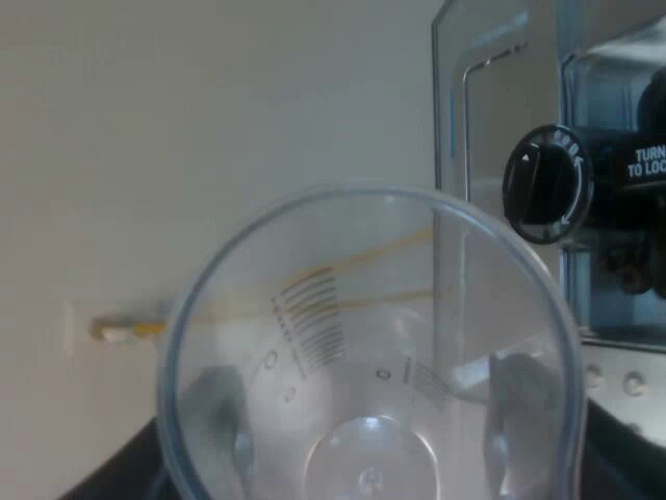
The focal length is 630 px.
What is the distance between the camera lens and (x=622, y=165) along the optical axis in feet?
0.535

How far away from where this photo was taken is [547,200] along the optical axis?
17.7cm

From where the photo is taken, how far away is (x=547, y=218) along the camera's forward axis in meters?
0.177

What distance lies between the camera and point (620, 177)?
0.164 m

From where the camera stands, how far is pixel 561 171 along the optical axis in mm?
173

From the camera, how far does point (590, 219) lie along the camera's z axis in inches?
6.82
